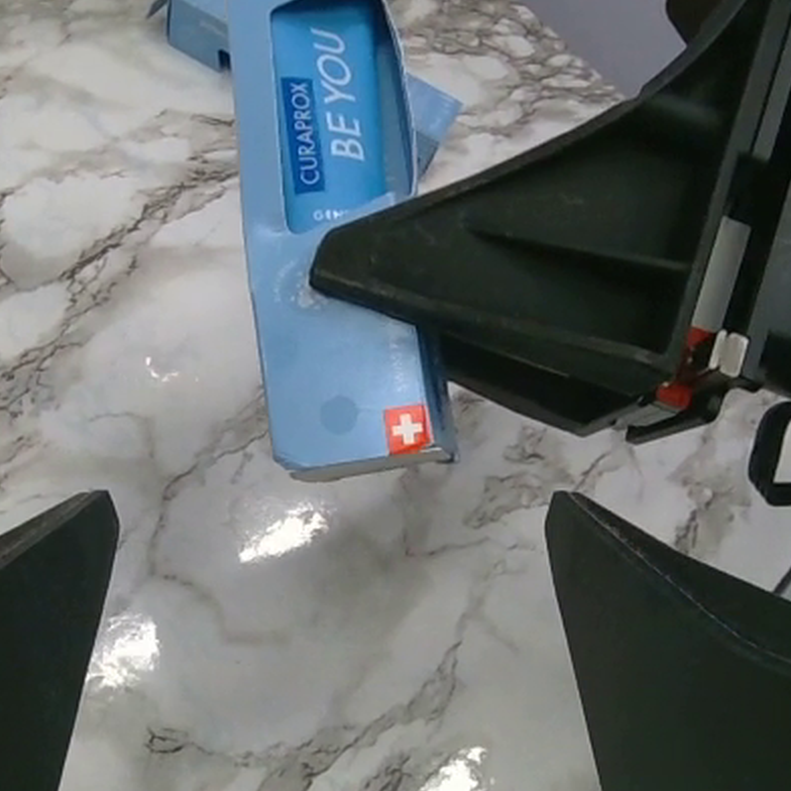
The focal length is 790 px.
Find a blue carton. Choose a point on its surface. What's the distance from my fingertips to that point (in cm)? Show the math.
Where the fingertips would meet: at (324, 515), depth ≈ 14.9 cm
Blue carton: at (356, 386), depth ≈ 17.9 cm
Forward = object depth - fingertip depth = 17.9 - 14.9 = 3.0 cm
Right of the fingertips ≈ 0.6 cm
Down from the fingertips ≈ -2.5 cm
Distance = √(forward² + right² + down²) = √(3.0² + 0.6² + (-2.5)²) = 4.0 cm
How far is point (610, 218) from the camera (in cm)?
17.9
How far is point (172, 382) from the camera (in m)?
0.33
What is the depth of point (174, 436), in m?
0.32
